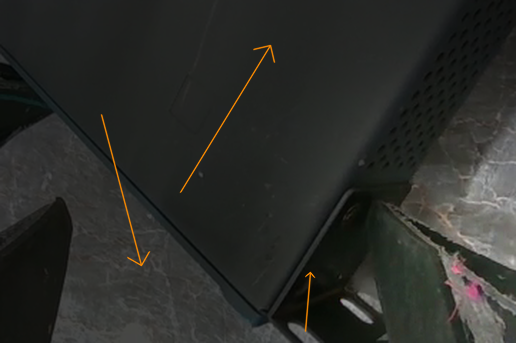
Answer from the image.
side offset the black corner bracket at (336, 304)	right by 35 mm
